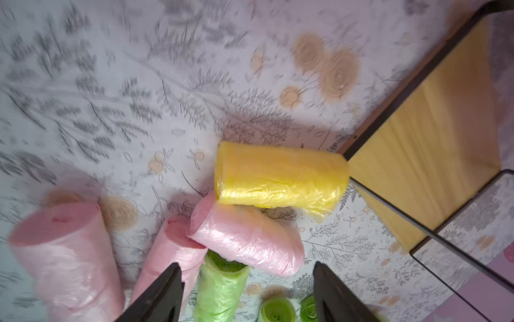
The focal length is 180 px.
**Question:** With focus locked on the green roll at (277, 309), does the yellow roll at (265, 177) sit in front of the focus or behind the focus?
**Answer:** in front of the focus

**Question:** If the items were listed from top to bottom as they appear in the image, would the pink roll at (254, 239) come before the green roll at (277, 309)?
**Answer:** yes

**Question:** Would a student be correct in claiming the camera is closer to the green roll at (277, 309) than to the pink roll at (254, 239)?
**Answer:** no

